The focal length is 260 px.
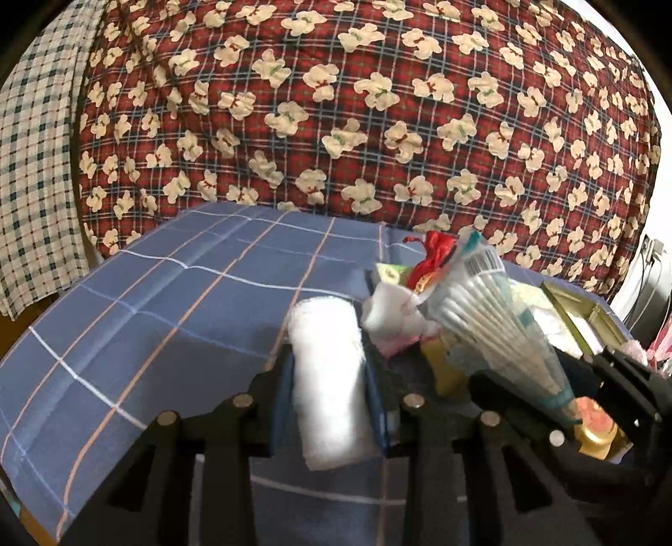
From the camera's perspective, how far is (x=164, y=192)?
1.642 feet

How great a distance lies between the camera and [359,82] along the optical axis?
328 mm

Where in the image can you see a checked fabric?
[38, 168]

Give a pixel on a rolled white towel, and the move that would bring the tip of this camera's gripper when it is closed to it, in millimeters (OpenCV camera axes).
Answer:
[330, 378], offset (1, 1, -33)

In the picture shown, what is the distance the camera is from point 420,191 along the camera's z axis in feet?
1.43

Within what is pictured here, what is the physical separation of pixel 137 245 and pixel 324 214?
0.35 m

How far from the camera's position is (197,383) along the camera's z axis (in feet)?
0.51

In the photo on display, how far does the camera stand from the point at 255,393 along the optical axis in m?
0.08

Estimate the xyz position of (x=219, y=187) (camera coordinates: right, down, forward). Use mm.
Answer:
(-240, -218, 498)

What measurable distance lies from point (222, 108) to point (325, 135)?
21.0 cm

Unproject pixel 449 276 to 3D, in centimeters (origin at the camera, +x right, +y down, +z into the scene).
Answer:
(6.8, -0.6, 13.3)

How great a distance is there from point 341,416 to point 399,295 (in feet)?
0.42

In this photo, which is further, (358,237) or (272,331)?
(358,237)

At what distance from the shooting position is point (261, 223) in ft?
1.38

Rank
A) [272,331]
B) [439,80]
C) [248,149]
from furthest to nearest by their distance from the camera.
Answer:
[248,149] → [439,80] → [272,331]

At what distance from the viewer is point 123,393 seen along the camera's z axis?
127mm

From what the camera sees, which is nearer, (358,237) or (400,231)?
(358,237)

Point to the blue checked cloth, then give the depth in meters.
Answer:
[168,303], 0.217 meters

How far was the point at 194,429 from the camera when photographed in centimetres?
6.5

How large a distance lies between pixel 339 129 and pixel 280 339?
369 mm
